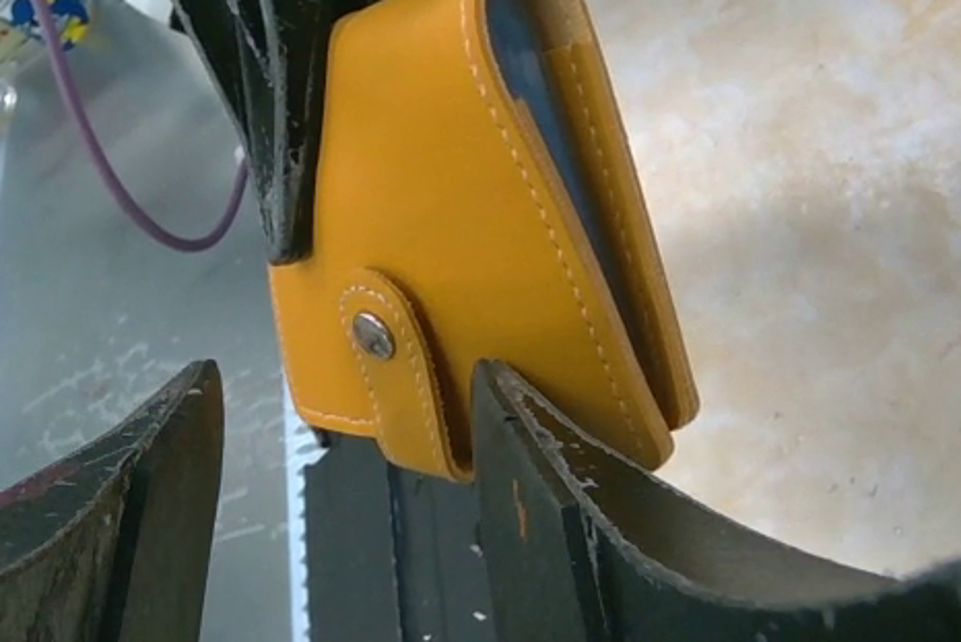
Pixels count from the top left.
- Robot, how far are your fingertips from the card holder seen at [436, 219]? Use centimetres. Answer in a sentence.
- The card holder seen at [436, 219] is located 3.1 cm from the end effector's fingertips.
